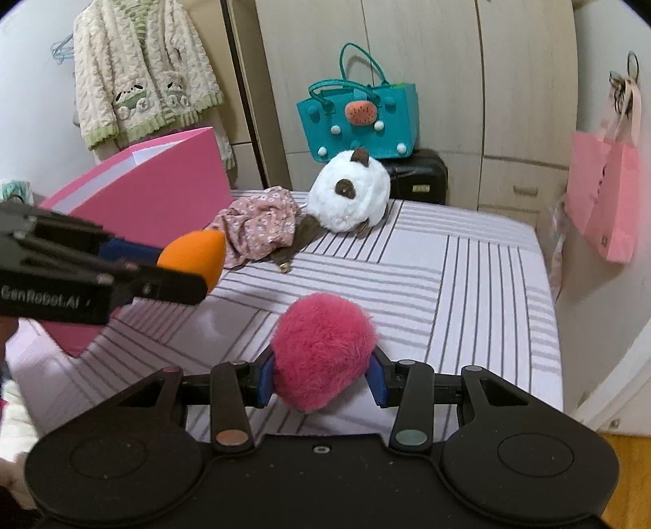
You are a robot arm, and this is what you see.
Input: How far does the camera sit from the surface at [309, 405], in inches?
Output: 4.9 in
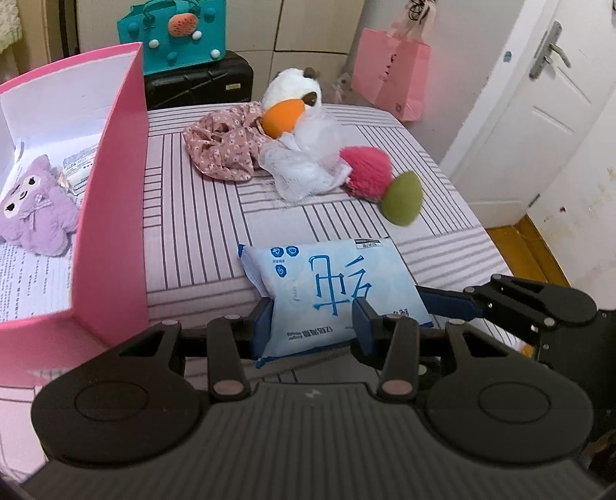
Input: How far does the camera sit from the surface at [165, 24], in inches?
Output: 20.5 in
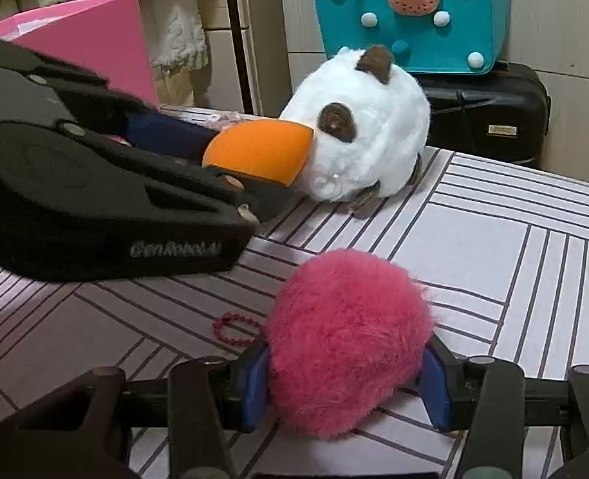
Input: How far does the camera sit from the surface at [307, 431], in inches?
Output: 5.1 in
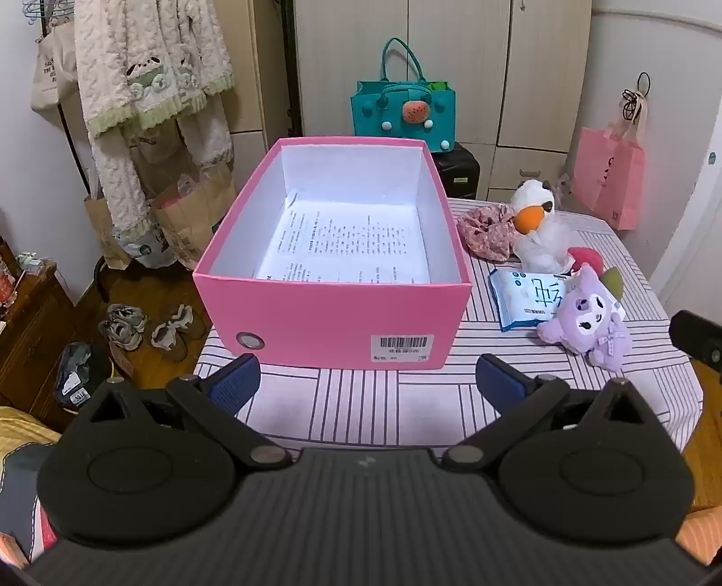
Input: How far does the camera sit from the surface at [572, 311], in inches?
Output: 11.7 in
